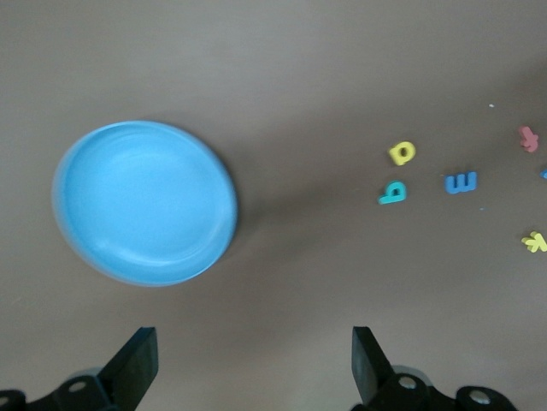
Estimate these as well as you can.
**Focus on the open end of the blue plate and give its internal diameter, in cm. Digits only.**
18.9

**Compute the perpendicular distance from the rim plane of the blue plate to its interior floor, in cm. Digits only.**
2.0

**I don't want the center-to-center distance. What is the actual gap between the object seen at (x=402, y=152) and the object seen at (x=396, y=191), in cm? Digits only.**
1.9

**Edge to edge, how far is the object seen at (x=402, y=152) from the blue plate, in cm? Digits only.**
18.6

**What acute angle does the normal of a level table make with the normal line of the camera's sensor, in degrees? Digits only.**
19

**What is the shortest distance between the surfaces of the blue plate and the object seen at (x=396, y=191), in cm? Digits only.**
17.4

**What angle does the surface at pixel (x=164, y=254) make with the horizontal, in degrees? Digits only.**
11

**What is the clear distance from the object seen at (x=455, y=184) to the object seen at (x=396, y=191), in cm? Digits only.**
4.9

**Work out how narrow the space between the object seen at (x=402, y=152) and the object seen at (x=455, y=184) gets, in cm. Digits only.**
5.2

